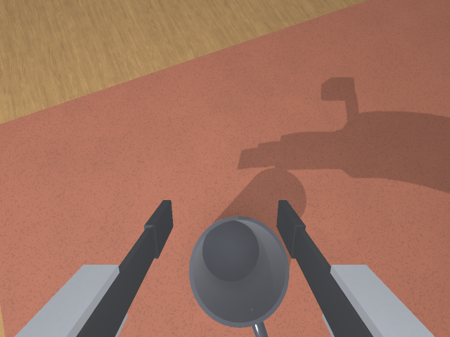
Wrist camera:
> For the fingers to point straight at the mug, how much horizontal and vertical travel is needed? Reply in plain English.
Shift 17 millimetres right and 111 millimetres down.
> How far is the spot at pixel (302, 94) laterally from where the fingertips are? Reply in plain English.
Approximately 125 millimetres right.
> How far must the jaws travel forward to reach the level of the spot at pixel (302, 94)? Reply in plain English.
About 198 millimetres along the axis.
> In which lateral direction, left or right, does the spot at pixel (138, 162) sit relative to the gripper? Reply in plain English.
Hmm, left.
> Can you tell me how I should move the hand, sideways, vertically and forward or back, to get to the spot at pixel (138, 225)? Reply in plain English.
Move the gripper 110 millimetres left, 64 millimetres down and 86 millimetres forward.
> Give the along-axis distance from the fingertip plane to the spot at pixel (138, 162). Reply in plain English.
129 millimetres or so.
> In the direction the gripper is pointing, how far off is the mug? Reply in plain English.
That'd be 59 millimetres.
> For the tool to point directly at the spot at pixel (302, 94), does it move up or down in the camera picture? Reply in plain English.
Up, in the camera frame.
